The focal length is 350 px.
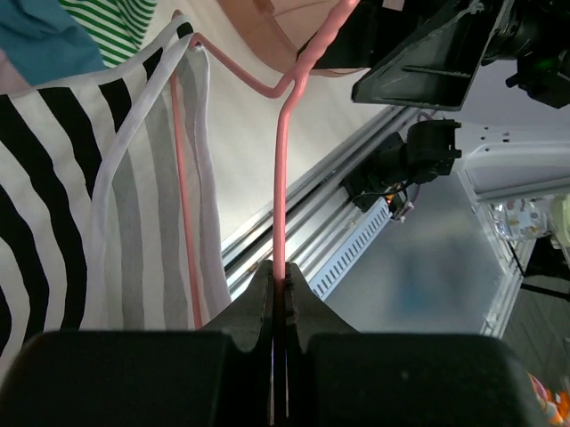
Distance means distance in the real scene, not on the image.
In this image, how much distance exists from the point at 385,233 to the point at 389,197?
0.07 meters

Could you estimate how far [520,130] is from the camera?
48.3 centimetres

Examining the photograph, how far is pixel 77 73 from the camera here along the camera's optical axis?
0.35 meters

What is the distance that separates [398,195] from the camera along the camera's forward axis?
2.158 ft

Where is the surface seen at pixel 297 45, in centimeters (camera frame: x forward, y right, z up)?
(55.6, 1.9, 27.6)

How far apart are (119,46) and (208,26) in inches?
5.68

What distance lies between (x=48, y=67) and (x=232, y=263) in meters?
0.28

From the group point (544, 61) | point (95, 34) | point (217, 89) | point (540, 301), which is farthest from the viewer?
point (540, 301)

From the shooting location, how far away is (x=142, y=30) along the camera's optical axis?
351mm

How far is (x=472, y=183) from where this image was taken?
2.791ft

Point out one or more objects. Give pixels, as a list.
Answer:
- pink wire hanger [282,178]

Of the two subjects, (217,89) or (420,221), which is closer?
(217,89)

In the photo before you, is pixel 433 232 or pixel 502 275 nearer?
pixel 433 232

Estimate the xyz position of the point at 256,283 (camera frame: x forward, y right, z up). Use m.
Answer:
(0.107, -0.009, -0.021)

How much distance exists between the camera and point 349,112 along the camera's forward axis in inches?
24.29

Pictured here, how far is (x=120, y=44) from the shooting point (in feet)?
1.20

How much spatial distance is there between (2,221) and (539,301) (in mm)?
3531

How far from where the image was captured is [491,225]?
35.02 inches
